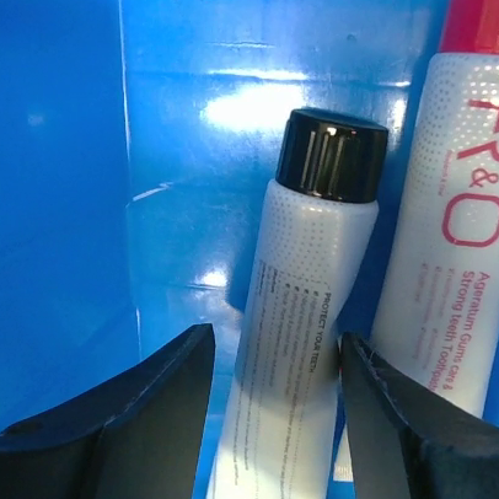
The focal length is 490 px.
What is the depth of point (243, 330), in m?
0.15
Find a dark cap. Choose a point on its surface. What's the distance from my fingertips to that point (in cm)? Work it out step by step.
Where the fingertips would meet: pixel (275, 340), depth ≈ 14.9 cm
Dark cap: pixel (333, 153), depth ≈ 11.7 cm
Forward = object depth - fingertip depth = 11.7 - 14.9 = -3.2 cm
Right of the fingertips ≈ 1.5 cm
Down from the fingertips ≈ -4.9 cm
Total distance = sqrt(forward^2 + right^2 + down^2) = sqrt((-3.2)^2 + 1.5^2 + (-4.9)^2) = 6.0 cm
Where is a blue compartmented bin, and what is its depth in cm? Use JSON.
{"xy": [57, 257], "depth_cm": 12.6}
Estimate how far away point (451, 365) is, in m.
0.14
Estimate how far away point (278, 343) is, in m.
0.14
